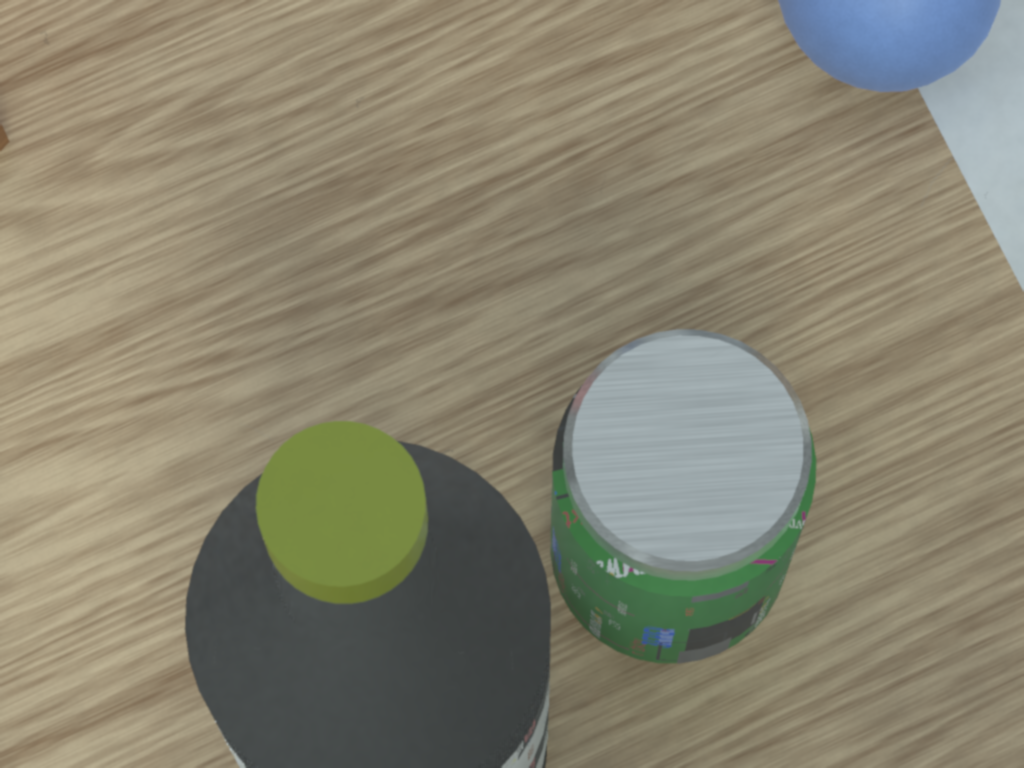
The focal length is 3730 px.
Is the camera more than 90cm away from the bottle at (371, 612)?
a) Yes
b) No
-> b
camera to the jar at (679, 495) distance pls
a) 153.1cm
b) 84.4cm
-> b
Compute the depth of the spot at (680, 647) in camera coordinates.
a) 183.8cm
b) 92.7cm
c) 364.1cm
d) 721.4cm
-> b
